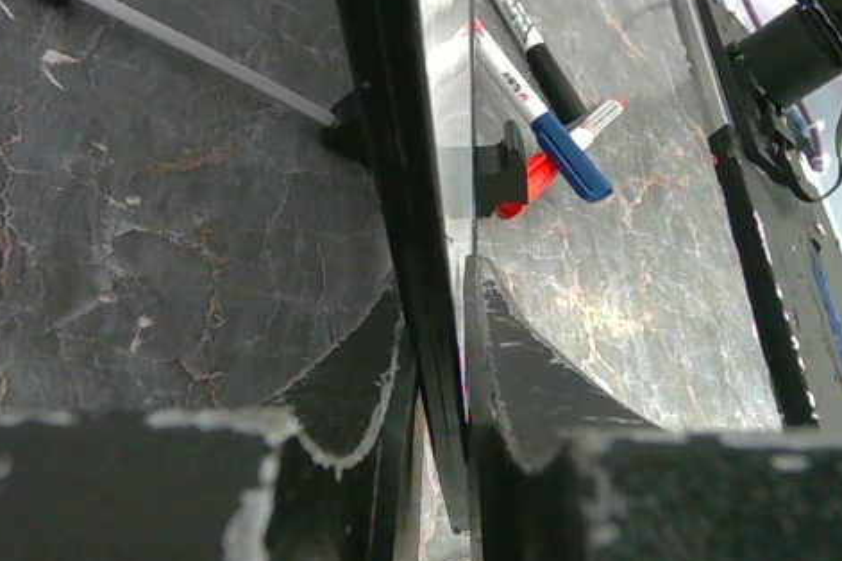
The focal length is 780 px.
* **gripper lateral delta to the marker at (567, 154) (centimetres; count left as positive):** -4.7
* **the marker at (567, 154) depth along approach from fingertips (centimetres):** 12.2
